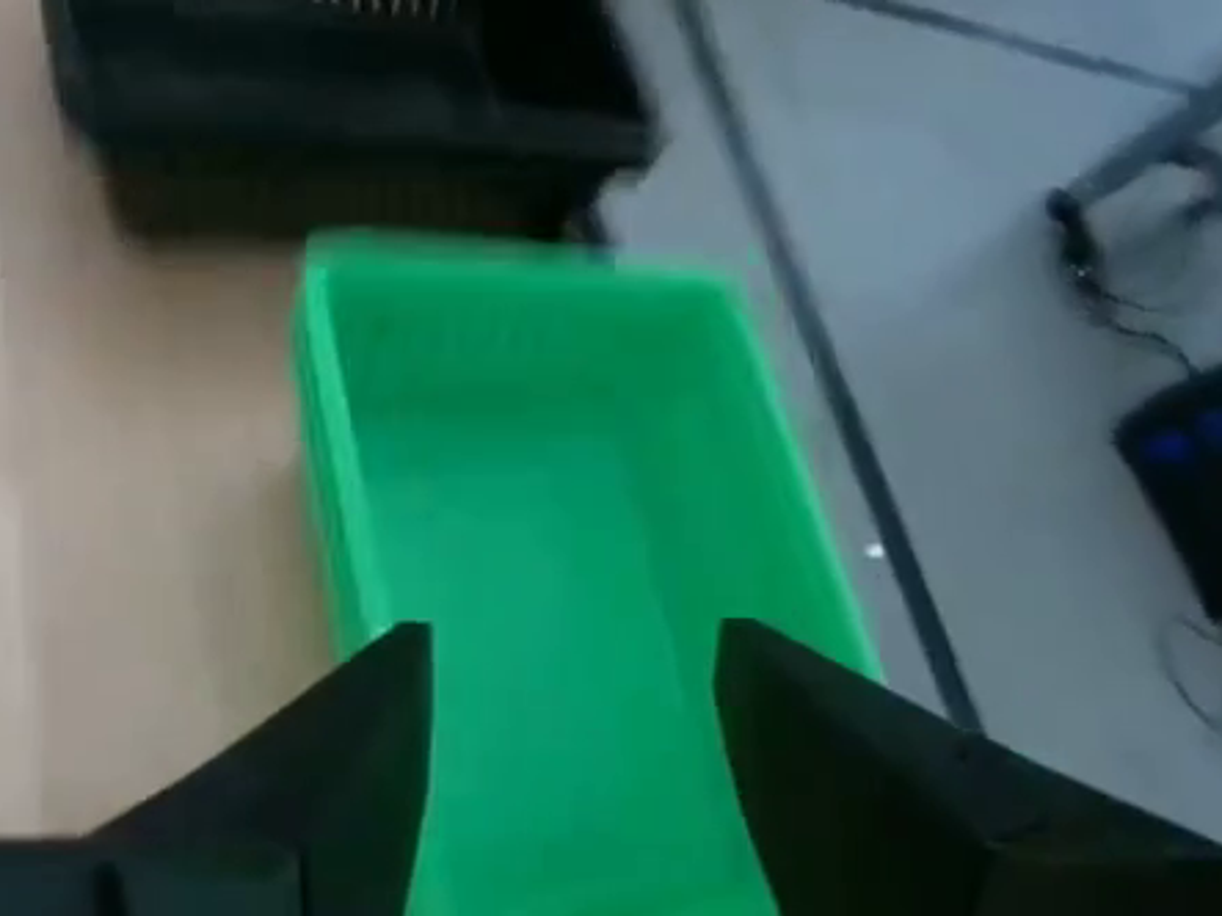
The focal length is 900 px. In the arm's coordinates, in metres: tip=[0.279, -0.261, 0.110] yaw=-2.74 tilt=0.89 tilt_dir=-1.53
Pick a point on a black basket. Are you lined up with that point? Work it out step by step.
Black basket: at (277, 114)
Going straight down, the gripper lands at: (322, 791)
Offset right in the image ≈ -0.039 m
Offset up in the image ≈ 0.135 m
Image right, in the arm's axes = (cos(yaw), sin(yaw)) = (cos(-2.74), sin(-2.74)) = (-0.920, -0.391)
Image up, in the arm's axes = (-sin(yaw), cos(yaw)) = (0.391, -0.920)
Move = offset right × image right + offset up × image up = -0.039 × (-0.920, -0.391) + 0.135 × (0.391, -0.920) = (0.089, -0.109) m
Target = tip + move = (0.279, -0.261) + (0.089, -0.109) = (0.368, -0.370) m
Distance to move = √(0.089² + (-0.109)²) = 0.141 m
Lined up (within 0.02 m)? 0.141 ≥ 0.02, so no
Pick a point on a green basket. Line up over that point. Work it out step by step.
Green basket: at (566, 506)
Going straight down, the gripper lands at: (322, 791)
Offset right in the image ≈ 0.060 m
Offset up in the image ≈ 0.079 m
Image right, in the arm's axes = (cos(yaw), sin(yaw)) = (cos(-2.74), sin(-2.74)) = (-0.920, -0.391)
Image up, in the arm's axes = (-sin(yaw), cos(yaw)) = (0.391, -0.920)
Move = offset right × image right + offset up × image up = 0.060 × (-0.920, -0.391) + 0.079 × (0.391, -0.920) = (-0.024, -0.096) m
Target = tip + move = (0.279, -0.261) + (-0.024, -0.096) = (0.255, -0.357) m
Distance to move = √((-0.024)² + (-0.096)²) = 0.099 m
Already lined up (within 0.02 m)? 0.099 ≥ 0.02, so no
